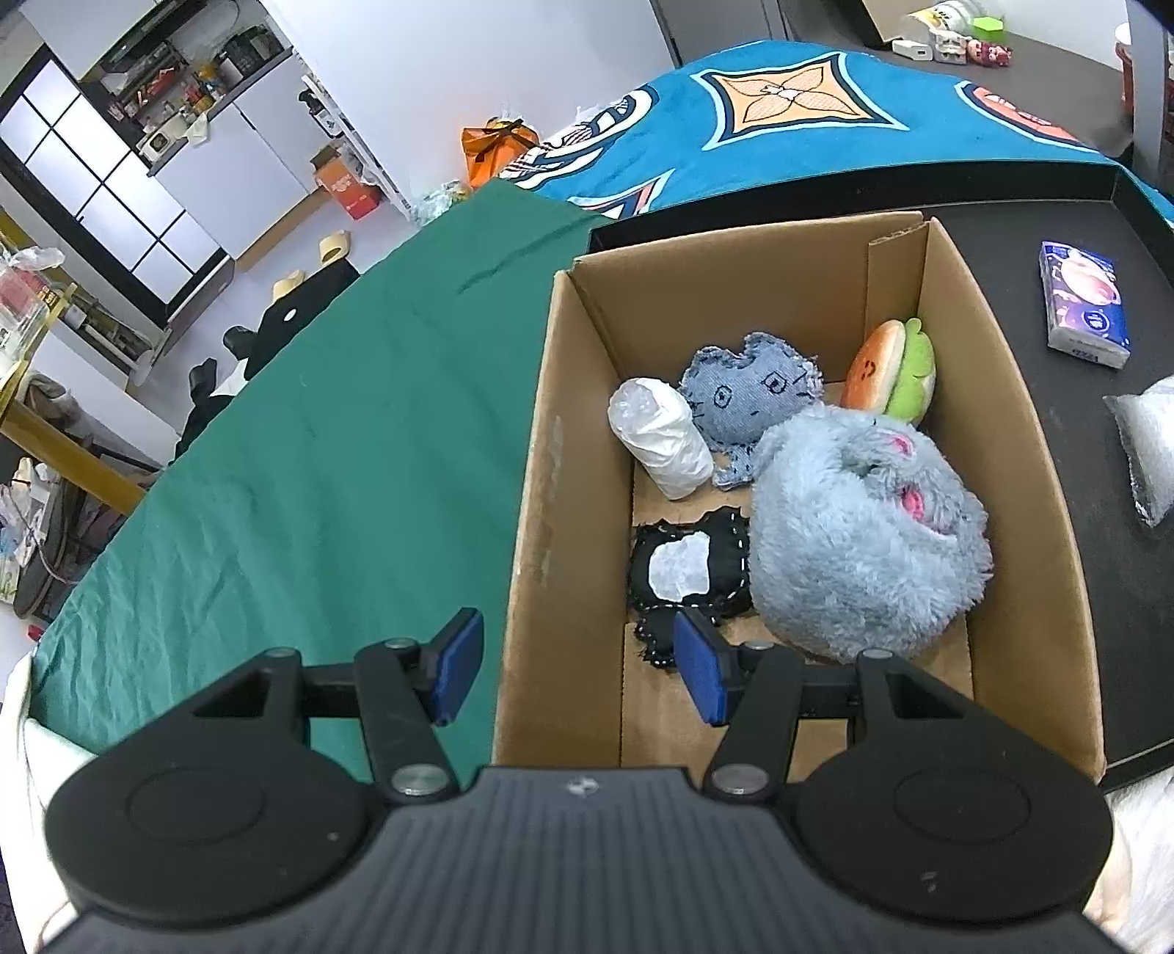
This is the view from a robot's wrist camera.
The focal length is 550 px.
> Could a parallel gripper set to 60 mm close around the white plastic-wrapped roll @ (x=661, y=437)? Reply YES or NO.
YES
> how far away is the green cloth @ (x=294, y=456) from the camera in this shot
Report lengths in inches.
15.7 in
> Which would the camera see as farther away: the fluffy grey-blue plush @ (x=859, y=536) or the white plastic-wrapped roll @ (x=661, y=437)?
the white plastic-wrapped roll
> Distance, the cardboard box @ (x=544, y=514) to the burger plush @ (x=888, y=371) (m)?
0.130 m
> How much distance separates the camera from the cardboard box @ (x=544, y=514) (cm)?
15.1 cm
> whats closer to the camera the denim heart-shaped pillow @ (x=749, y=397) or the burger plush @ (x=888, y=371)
the burger plush
